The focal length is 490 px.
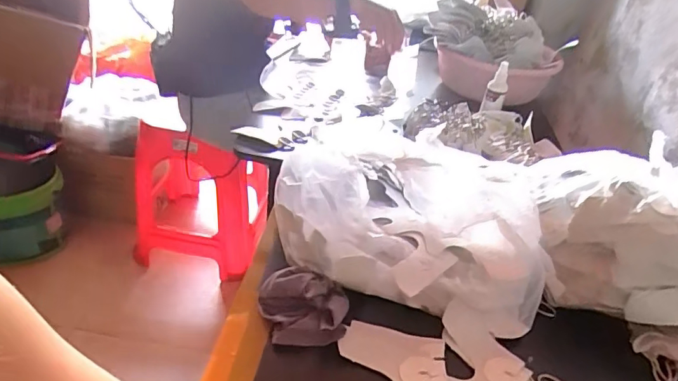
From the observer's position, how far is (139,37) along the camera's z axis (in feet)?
6.938

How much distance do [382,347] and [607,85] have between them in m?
0.901

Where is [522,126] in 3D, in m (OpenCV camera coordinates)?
(0.328, -0.115, 0.873)

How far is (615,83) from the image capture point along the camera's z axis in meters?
1.052

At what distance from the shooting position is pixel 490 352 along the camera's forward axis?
19.89 inches

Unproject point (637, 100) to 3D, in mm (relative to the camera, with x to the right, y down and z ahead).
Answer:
(575, -175, 945)

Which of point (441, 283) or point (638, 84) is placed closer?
point (441, 283)

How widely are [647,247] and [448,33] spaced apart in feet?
2.449

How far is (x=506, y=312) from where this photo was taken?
0.533m

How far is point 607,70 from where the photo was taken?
1.094 m

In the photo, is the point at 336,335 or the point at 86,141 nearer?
the point at 336,335

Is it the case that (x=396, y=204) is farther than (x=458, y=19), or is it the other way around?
(x=458, y=19)

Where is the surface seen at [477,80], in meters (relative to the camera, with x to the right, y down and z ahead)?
(0.290, -0.232, 1.030)

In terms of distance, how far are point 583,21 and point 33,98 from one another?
151.4 cm

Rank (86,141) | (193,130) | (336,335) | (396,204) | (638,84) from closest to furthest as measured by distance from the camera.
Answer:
(336,335)
(396,204)
(638,84)
(193,130)
(86,141)

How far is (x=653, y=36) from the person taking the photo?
3.016 ft

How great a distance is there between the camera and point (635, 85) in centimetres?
95.6

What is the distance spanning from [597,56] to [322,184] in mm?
930

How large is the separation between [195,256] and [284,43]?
70.9cm

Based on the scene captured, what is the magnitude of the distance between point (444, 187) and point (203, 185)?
1374 millimetres

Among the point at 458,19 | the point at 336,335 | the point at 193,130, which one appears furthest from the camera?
the point at 193,130

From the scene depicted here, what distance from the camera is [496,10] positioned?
116.3cm

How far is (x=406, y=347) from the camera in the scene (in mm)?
495
